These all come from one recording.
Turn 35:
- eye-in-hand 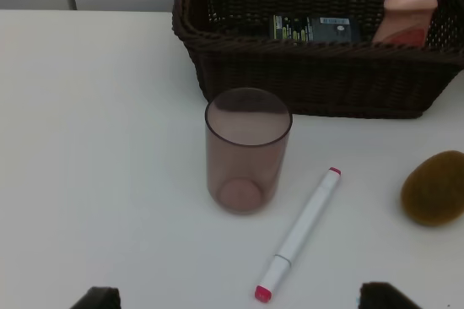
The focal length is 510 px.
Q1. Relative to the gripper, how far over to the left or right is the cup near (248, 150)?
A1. 1.5 cm right

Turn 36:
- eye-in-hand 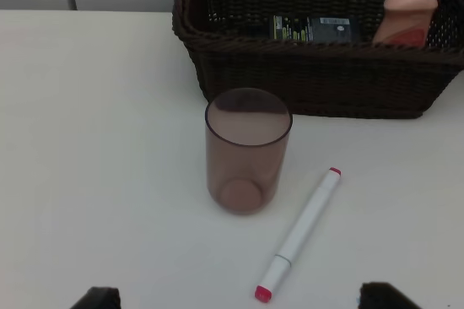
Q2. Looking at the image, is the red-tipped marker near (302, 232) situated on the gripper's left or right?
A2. right

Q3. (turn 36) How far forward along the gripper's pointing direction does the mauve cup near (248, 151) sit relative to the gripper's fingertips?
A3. 25.9 cm

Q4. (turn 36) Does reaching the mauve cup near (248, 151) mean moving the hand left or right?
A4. right

